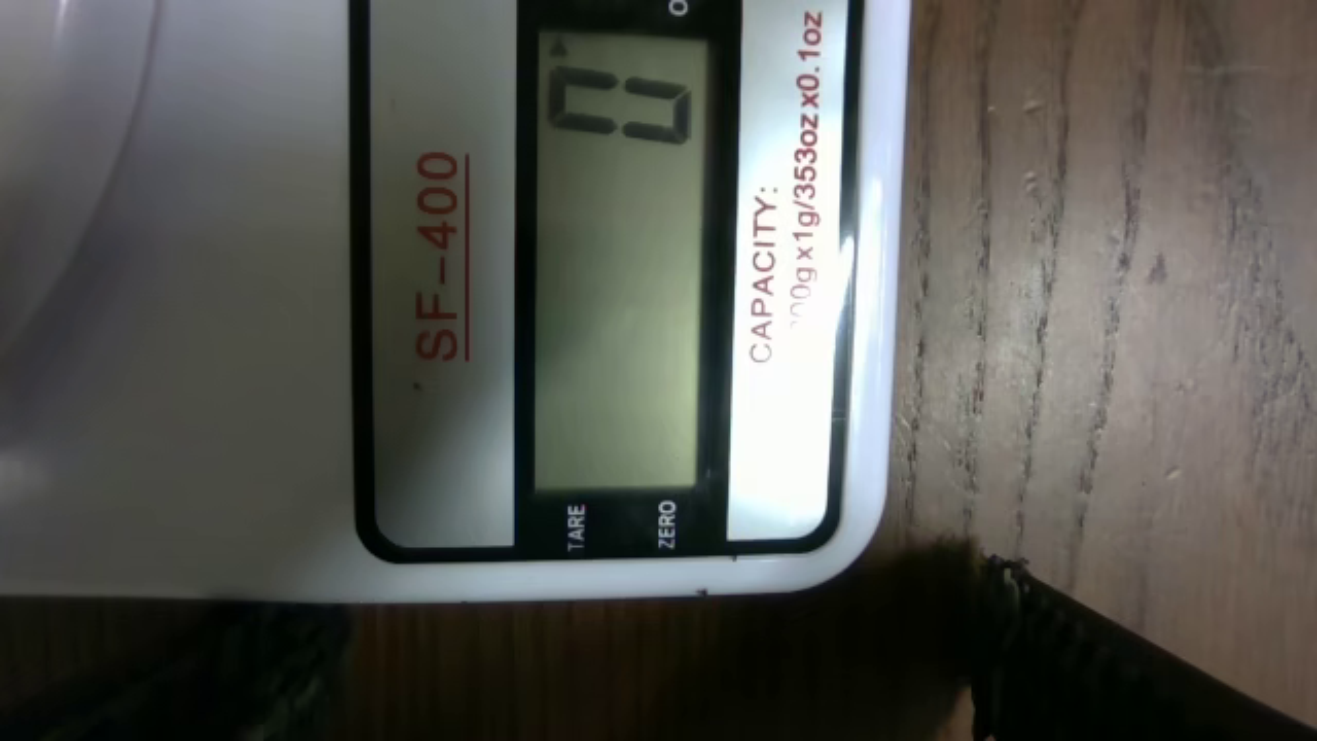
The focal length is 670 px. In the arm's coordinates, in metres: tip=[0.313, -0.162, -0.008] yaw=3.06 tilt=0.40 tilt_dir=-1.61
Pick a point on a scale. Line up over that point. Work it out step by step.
Scale: pixel (449, 254)
Where the gripper would land: (655, 600)
Gap right in the image ≈ -0.022 m
Gap up in the image ≈ 0.047 m
Image right, in the arm's axes = (cos(yaw), sin(yaw)) = (cos(3.06), sin(3.06)) = (-0.997, 0.082)
Image up, in the arm's axes = (-sin(yaw), cos(yaw)) = (-0.082, -0.997)
Move = gap right × image right + gap up × image up = -0.022 × (-0.997, 0.082) + 0.047 × (-0.082, -0.997) = (0.018, -0.049) m
New position = tip + move = (0.313, -0.162) + (0.018, -0.049) = (0.331, -0.211) m
Length of the move = √(0.018² + (-0.049)²) = 0.052 m
Lined up before moving (within 0.02 m)? 0.052 ≥ 0.02, so no
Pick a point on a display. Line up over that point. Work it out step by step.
Display: pixel (624, 83)
Where the gripper would land: (655, 600)
Gap right in the image ≈ -0.003 m
Gap up in the image ≈ 0.067 m
Image right, in the arm's axes = (cos(yaw), sin(yaw)) = (cos(3.06), sin(3.06)) = (-0.997, 0.082)
Image up, in the arm's axes = (-sin(yaw), cos(yaw)) = (-0.082, -0.997)
Move = gap right × image right + gap up × image up = -0.003 × (-0.997, 0.082) + 0.067 × (-0.082, -0.997) = (-0.003, -0.067) m
New position = tip + move = (0.313, -0.162) + (-0.003, -0.067) = (0.310, -0.229) m
Length of the move = √((-0.003)² + (-0.067)²) = 0.067 m
Lined up before moving (within 0.02 m)? 0.067 ≥ 0.02, so no
